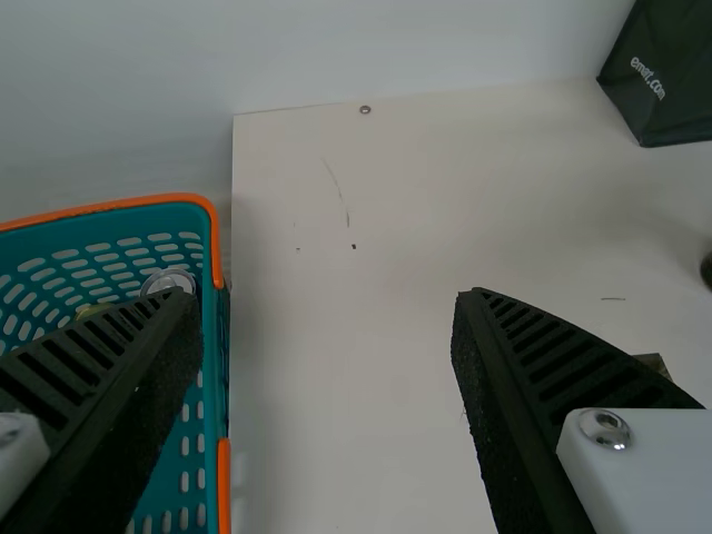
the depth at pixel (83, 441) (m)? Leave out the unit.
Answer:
0.069
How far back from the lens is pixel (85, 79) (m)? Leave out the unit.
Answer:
0.487
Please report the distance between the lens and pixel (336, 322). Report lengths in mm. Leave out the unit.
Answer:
409
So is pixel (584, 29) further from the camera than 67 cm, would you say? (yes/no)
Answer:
no
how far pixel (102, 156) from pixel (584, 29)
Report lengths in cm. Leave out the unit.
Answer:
63.4
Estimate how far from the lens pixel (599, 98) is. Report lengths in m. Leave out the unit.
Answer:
0.550
